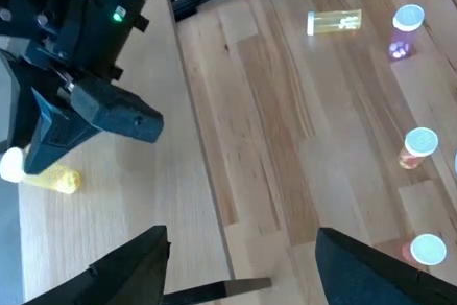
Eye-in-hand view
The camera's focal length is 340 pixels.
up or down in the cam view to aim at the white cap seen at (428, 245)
down
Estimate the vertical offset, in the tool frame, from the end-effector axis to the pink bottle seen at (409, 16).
10.0 cm up
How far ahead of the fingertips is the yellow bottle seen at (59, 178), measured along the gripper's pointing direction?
roughly 18.6 cm
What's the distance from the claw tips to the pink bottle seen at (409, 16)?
roughly 35.2 cm
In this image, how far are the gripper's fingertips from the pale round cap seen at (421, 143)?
roughly 27.3 cm
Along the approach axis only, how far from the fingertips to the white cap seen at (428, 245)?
roughly 15.7 cm
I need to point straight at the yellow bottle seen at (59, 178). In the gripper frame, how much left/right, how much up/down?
15.1 cm left / 4.2 cm down
